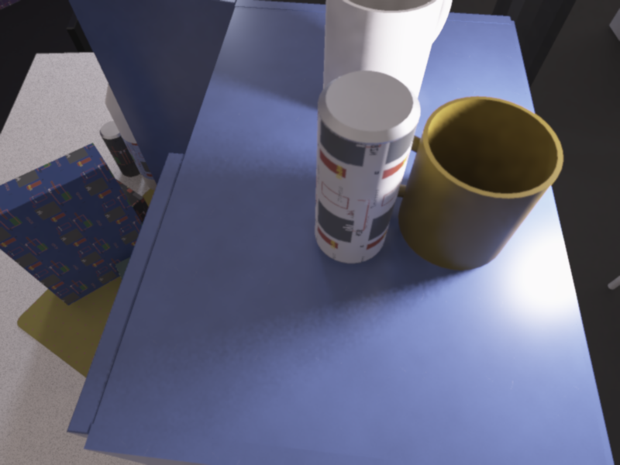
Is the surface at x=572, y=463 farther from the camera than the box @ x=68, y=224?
no
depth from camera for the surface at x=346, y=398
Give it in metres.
0.277
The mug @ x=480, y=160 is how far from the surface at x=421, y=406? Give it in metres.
0.184
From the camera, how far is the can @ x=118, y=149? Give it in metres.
0.949
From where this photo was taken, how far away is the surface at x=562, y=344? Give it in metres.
0.295
